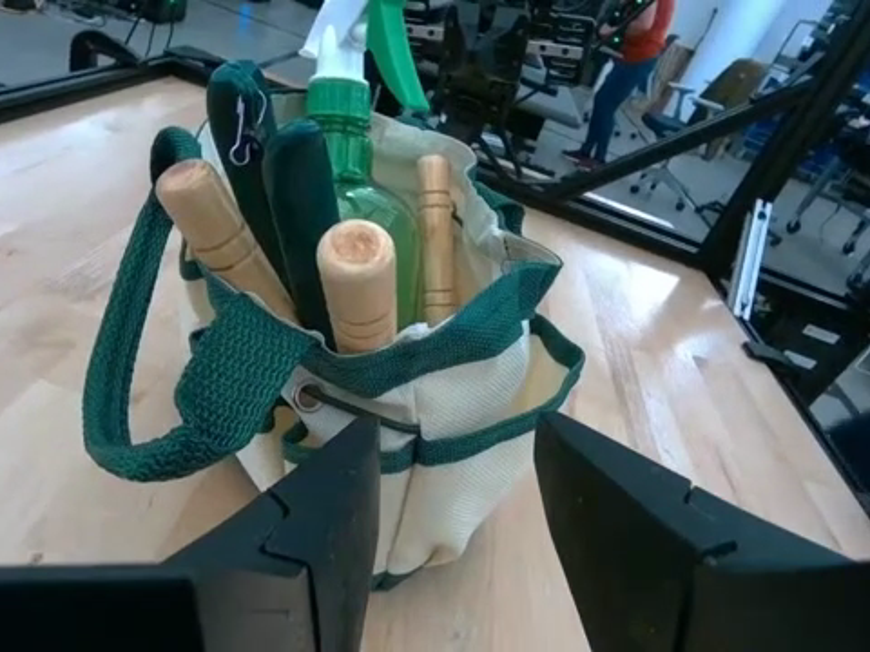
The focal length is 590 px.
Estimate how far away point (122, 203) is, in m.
0.437
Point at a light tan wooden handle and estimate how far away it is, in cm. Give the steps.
Location: (356, 247)
Endpoints: (323, 288), (395, 283)
Apparent size = √((395 - 323)² + (288 - 283)²) = 72 px
Actual size ≈ 1.6 cm
Depth = focal length × actual size / apparent size = 590 × 1.6 / 72 = 13.1 cm
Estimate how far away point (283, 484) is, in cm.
7.7
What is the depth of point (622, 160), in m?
0.704
